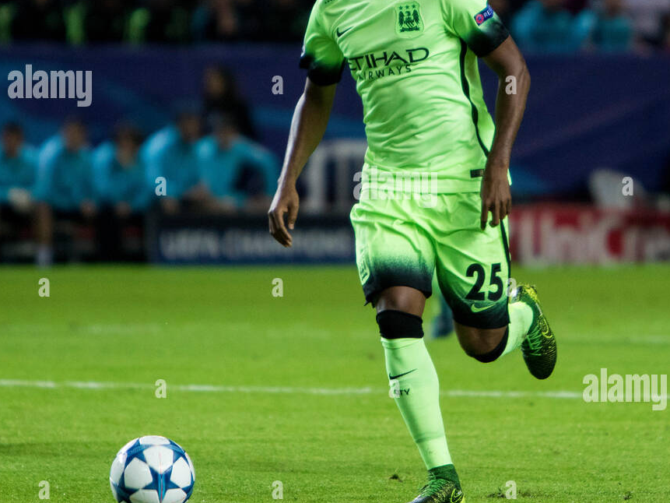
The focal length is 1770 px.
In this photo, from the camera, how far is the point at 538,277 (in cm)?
1774

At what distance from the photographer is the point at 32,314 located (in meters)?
14.4

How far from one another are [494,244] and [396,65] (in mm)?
799

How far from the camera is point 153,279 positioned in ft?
57.9

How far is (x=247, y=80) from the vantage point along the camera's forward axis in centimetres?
1928

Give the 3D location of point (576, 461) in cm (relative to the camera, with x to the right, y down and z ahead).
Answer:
(102, 88, 743)

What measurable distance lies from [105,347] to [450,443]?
15.1ft

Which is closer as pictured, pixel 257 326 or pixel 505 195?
pixel 505 195

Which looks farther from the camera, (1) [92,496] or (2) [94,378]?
(2) [94,378]

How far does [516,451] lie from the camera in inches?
304

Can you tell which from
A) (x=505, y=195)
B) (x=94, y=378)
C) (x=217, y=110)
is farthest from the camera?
(x=217, y=110)

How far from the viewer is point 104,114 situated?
63.1 ft

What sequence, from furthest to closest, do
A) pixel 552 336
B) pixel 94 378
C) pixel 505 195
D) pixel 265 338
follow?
pixel 265 338 → pixel 94 378 → pixel 552 336 → pixel 505 195

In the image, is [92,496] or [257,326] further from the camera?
[257,326]

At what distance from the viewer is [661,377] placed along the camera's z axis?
10.3 metres

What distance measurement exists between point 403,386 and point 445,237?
2.23 feet

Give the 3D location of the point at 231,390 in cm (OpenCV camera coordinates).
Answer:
(-58, 78, 994)

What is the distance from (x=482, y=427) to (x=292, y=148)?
2.04 metres

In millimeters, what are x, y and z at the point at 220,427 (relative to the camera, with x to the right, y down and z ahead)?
(-547, 844, 8507)

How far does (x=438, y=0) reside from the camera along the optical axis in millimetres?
6827

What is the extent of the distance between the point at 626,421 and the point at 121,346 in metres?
4.49

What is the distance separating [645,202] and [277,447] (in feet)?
40.5

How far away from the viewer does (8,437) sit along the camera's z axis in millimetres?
8227
